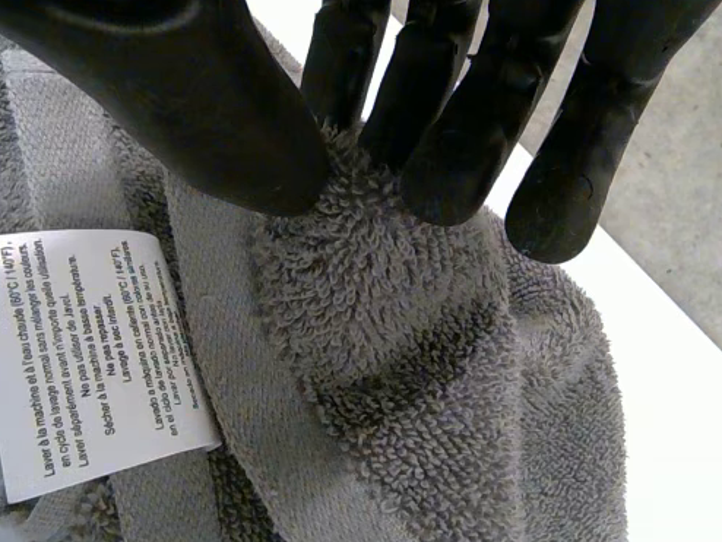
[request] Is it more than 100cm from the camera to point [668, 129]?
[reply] No.
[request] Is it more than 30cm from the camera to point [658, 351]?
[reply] Yes.
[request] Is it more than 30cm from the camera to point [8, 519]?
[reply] No.
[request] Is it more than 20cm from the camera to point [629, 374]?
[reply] Yes.
